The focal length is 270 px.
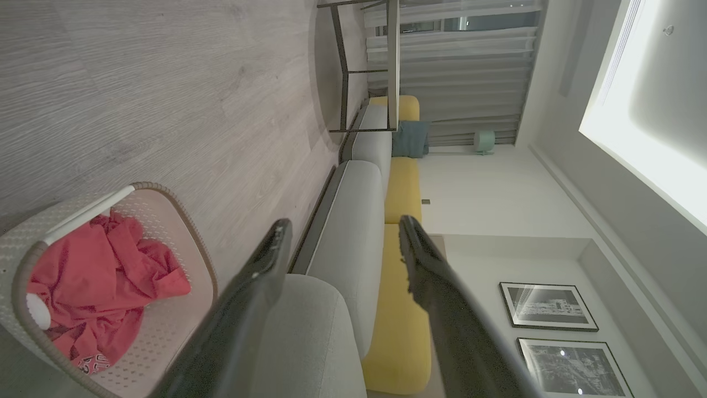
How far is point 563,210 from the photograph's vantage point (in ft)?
9.665

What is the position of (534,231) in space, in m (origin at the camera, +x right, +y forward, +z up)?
(1.872, 2.695, -0.438)

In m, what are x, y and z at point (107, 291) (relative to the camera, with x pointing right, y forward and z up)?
(-0.356, 0.378, -0.151)

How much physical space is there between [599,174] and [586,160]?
0.866 ft

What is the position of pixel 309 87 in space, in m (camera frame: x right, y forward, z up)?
(-0.230, 1.464, 0.558)

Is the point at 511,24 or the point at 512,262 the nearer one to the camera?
the point at 512,262

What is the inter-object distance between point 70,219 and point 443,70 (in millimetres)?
4272

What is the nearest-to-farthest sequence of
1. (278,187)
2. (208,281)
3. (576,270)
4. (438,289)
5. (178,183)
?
(438,289) → (208,281) → (178,183) → (278,187) → (576,270)

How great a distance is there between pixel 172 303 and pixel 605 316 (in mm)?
3264

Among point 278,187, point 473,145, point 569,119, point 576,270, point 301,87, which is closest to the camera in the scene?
point 278,187

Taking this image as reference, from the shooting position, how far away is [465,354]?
0.061m

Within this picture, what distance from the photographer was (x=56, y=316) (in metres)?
0.327

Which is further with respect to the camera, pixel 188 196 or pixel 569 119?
pixel 569 119

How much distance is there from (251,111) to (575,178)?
3.966m

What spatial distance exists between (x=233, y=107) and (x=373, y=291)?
1001 millimetres

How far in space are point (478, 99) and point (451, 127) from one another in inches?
21.23

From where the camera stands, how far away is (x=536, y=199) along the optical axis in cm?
313.1

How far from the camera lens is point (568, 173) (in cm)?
342.6

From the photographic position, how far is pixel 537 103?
380.6cm

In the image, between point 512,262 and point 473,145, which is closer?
point 512,262

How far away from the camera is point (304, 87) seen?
1.381 metres

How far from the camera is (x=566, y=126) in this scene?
3.493 m

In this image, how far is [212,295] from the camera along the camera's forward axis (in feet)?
1.684
